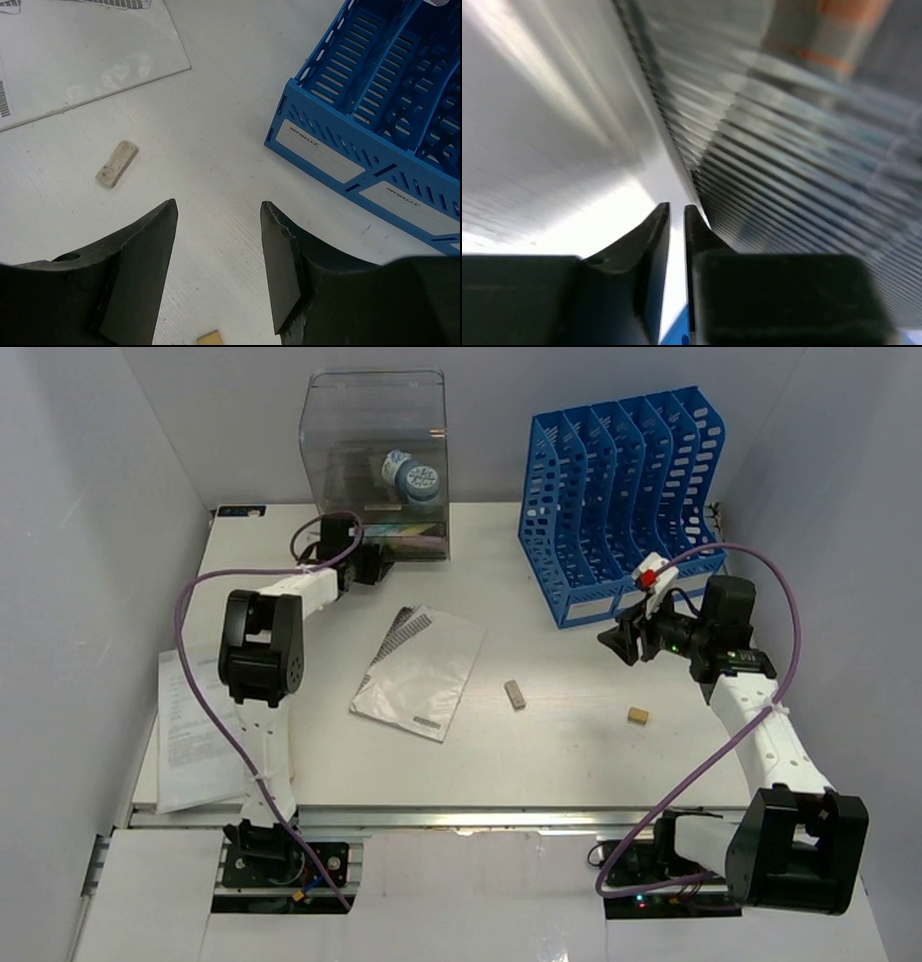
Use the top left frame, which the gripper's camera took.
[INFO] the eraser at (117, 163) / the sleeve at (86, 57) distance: 15.9 centimeters
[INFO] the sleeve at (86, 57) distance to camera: 36.3 centimeters
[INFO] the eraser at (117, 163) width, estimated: 2.3 centimeters
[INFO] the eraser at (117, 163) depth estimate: 31.7 centimeters
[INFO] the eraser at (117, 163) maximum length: 5.7 centimeters
